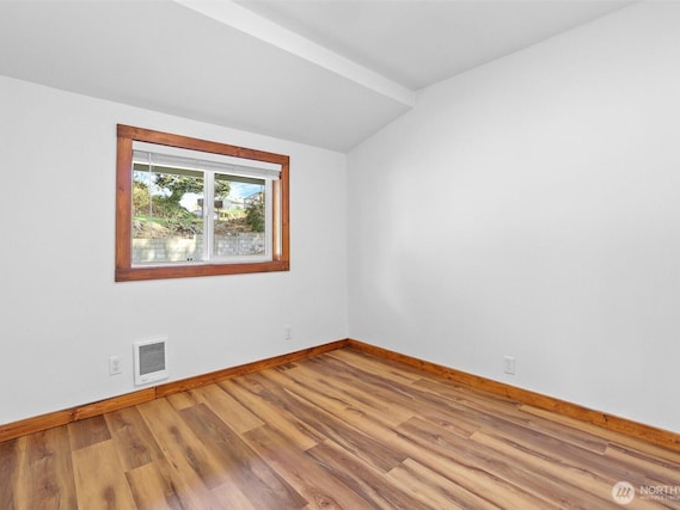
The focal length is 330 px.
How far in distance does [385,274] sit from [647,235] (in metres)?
1.95

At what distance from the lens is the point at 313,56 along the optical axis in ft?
7.53

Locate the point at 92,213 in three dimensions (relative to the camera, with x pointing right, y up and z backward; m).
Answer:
(-1.65, 0.28, -2.20)

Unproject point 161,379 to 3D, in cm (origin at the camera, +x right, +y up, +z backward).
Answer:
(-132, -92, -245)

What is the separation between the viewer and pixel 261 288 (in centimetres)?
305

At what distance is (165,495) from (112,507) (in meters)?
0.20

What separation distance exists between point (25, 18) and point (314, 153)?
223 centimetres

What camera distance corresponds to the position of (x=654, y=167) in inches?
72.3

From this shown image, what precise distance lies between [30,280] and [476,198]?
3059 mm

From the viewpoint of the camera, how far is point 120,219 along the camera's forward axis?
90.2 inches

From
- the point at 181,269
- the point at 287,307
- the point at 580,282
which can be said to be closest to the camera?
the point at 580,282

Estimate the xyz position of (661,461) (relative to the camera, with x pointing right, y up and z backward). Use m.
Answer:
(1.64, -1.05, -1.69)

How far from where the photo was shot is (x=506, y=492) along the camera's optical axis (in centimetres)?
149

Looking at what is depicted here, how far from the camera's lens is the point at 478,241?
2.59 m

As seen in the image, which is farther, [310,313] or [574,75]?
[310,313]

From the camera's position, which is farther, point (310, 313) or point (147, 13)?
point (310, 313)

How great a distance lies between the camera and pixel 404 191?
10.3ft

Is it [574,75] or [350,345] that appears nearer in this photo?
[574,75]

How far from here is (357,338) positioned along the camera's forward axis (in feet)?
11.9

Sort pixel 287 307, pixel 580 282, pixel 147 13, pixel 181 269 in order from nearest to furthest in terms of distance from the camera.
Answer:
1. pixel 147 13
2. pixel 580 282
3. pixel 181 269
4. pixel 287 307

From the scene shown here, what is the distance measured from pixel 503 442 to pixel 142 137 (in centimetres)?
306

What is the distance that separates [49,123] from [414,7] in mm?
2343

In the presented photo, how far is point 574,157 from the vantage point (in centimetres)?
211
